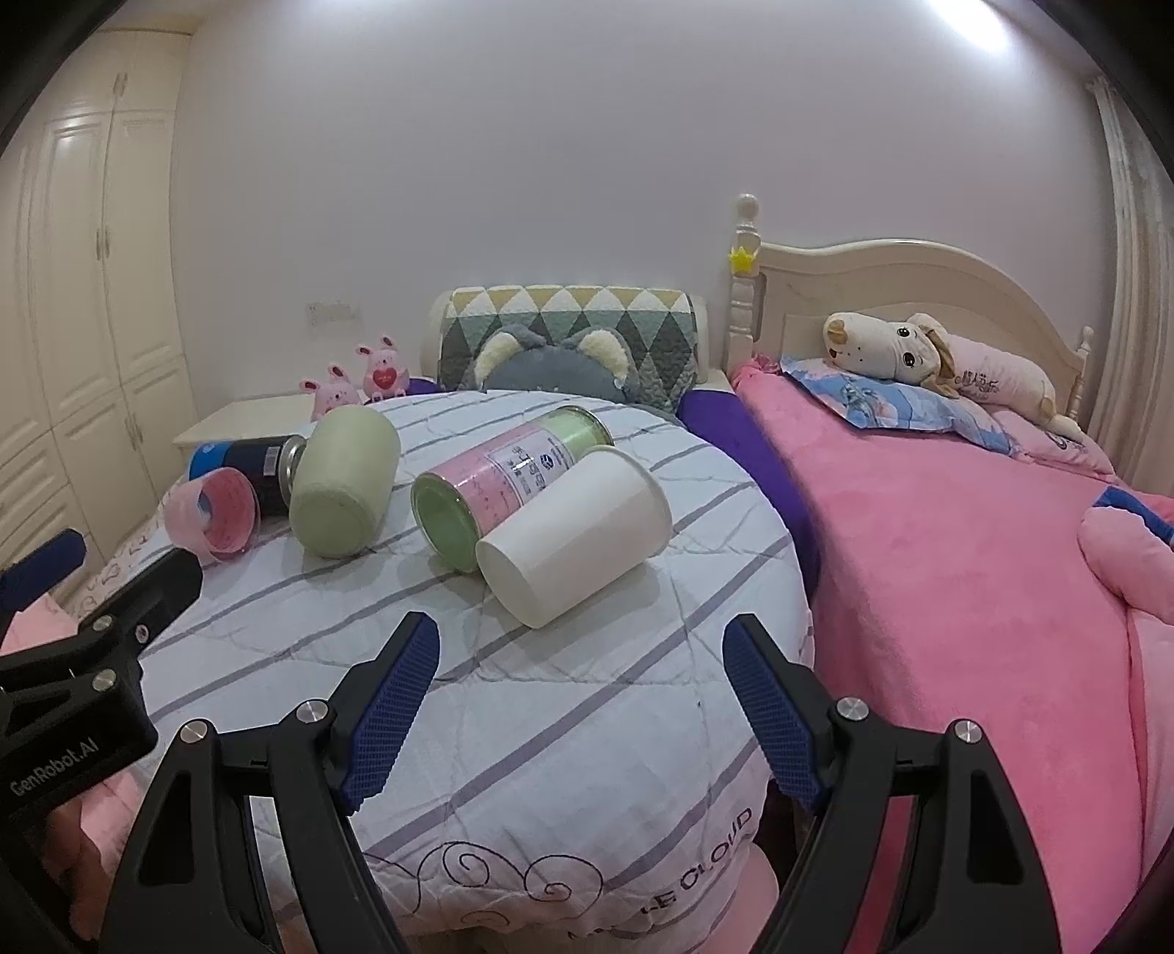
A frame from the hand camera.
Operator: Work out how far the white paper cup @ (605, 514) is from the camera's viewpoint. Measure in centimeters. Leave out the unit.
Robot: 21.9
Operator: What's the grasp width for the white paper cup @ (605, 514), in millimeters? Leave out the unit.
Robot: 57
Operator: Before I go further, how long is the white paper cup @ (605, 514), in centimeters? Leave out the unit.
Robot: 10.0
